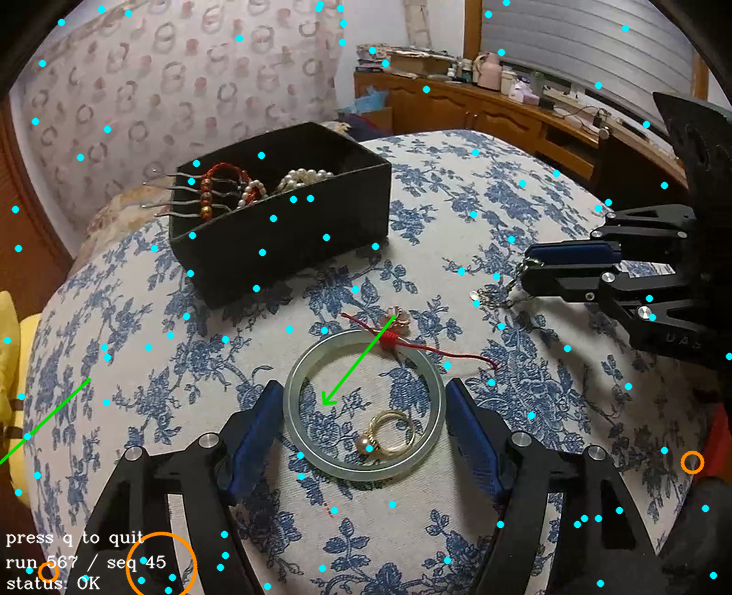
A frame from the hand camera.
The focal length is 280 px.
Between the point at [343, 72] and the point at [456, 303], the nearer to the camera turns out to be the point at [456, 303].
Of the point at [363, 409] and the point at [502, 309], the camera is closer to the point at [363, 409].
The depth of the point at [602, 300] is 0.10 m.
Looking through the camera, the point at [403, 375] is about 0.13 m away.
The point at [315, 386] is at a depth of 0.13 m.
